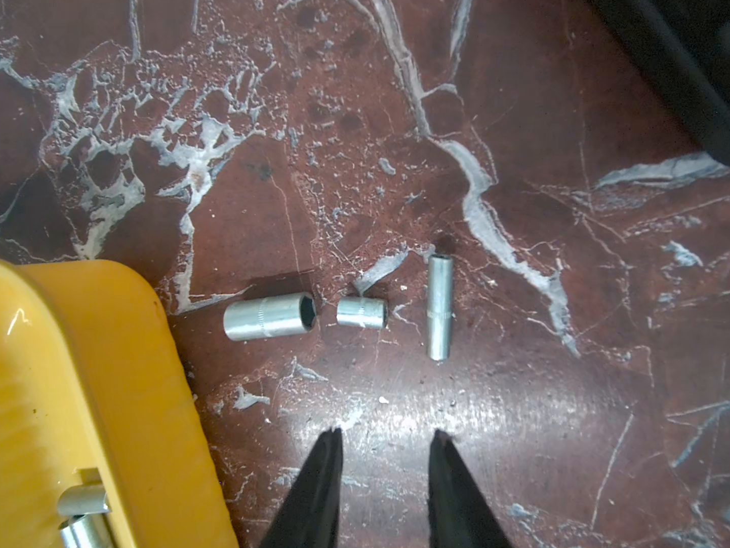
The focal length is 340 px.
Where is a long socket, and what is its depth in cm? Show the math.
Pixel: (441, 263)
Opposite edges: (438, 360), (440, 254)
Size in the image = √((440 - 438)² + (360 - 254)²) = 106 px
Actual size ≈ 4.9 cm
Distance from the camera = focal length × actual size / size in the image = 340 × 4.9 / 106 = 15.7 cm
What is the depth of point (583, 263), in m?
0.156
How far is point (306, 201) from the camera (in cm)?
18.4
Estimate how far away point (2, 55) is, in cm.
21.8
